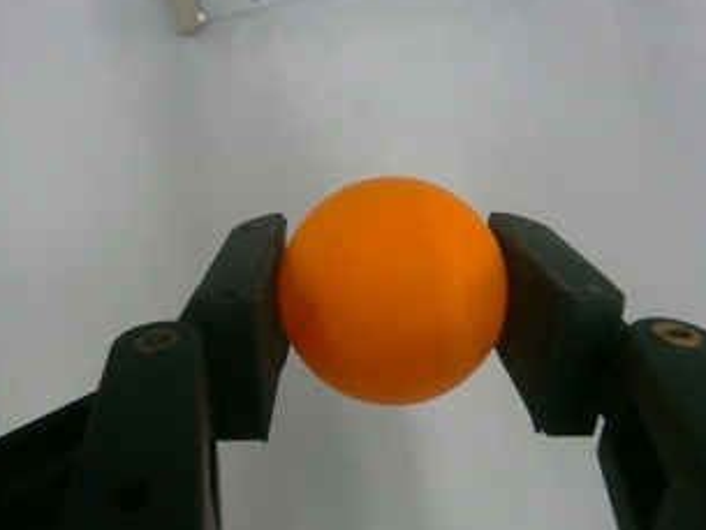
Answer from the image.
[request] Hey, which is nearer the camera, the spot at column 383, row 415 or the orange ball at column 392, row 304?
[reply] the orange ball at column 392, row 304
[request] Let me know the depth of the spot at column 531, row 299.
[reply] It's about 0.086 m away.
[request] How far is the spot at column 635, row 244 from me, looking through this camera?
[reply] About 0.201 m.
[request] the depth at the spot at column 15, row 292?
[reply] 0.211 m from the camera.
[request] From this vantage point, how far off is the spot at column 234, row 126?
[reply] 0.212 m from the camera.
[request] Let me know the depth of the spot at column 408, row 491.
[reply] It's 0.199 m away.
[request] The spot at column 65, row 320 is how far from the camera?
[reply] 0.209 m.
